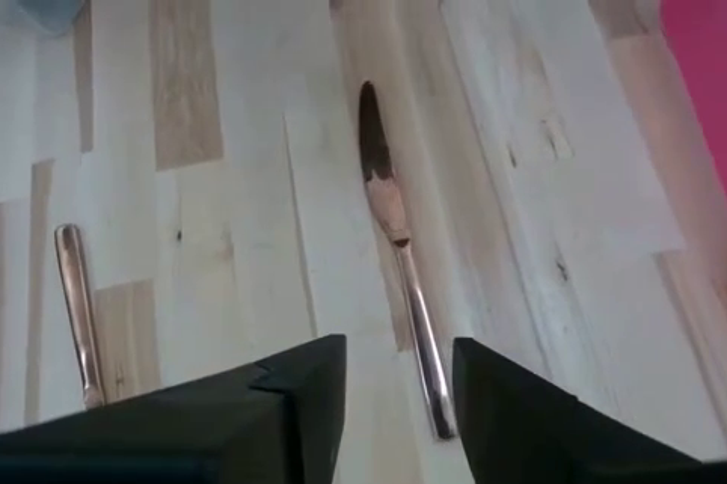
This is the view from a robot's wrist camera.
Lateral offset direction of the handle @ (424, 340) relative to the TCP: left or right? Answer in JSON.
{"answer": "right"}
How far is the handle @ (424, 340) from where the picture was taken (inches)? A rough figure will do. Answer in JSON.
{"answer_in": 11}
